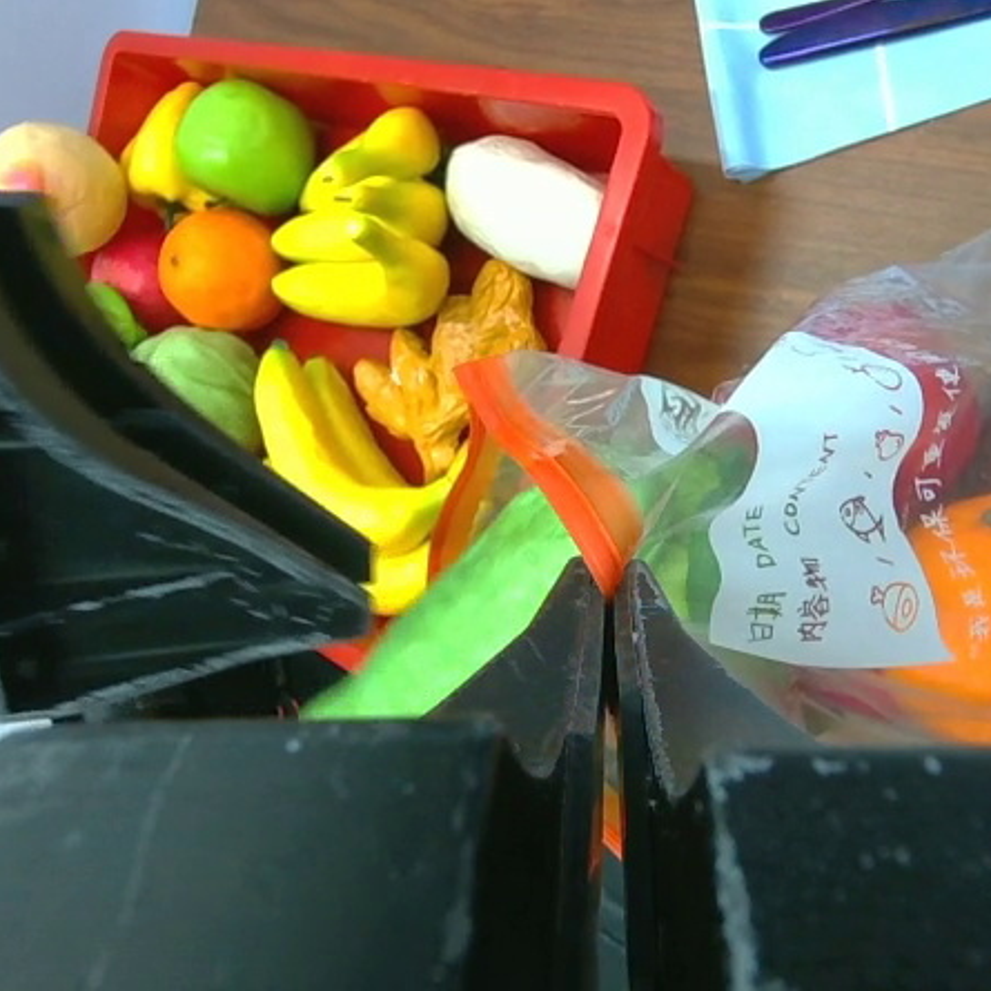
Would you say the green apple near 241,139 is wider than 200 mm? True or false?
false
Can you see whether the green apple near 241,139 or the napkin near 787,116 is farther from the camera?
green apple
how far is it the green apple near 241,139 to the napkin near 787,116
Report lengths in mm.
315
